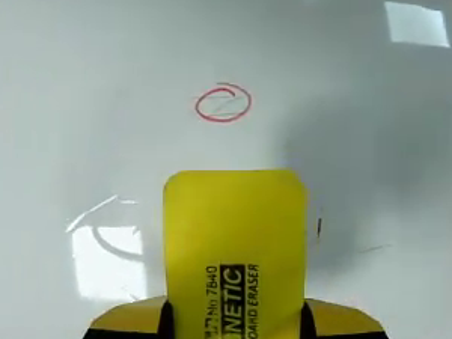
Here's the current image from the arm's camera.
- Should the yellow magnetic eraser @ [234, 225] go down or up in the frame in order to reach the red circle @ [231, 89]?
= up
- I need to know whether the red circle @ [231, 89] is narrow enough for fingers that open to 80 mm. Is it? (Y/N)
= Y.
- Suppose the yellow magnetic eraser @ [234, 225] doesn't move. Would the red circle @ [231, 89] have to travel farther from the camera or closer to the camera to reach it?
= closer
